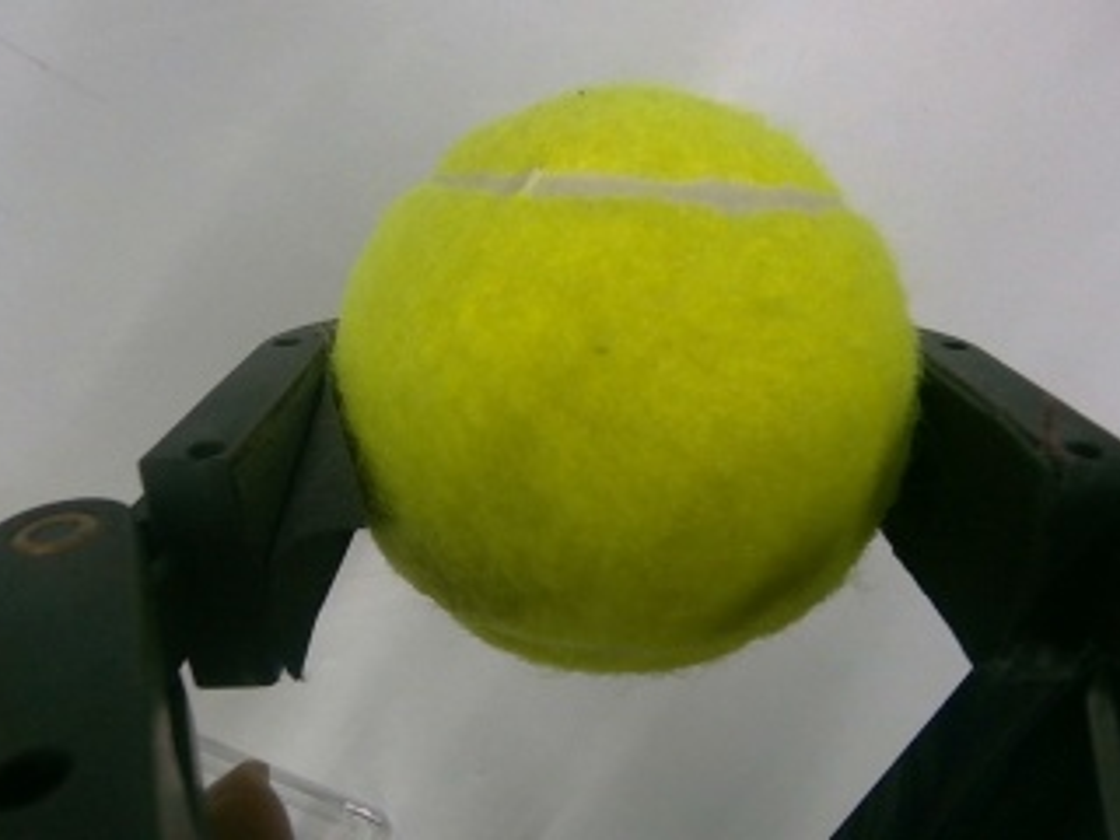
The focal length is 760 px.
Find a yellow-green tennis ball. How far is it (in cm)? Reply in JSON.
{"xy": [628, 355], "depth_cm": 7.1}
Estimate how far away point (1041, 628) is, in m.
0.080
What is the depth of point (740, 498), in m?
0.073
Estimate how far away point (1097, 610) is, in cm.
7.8
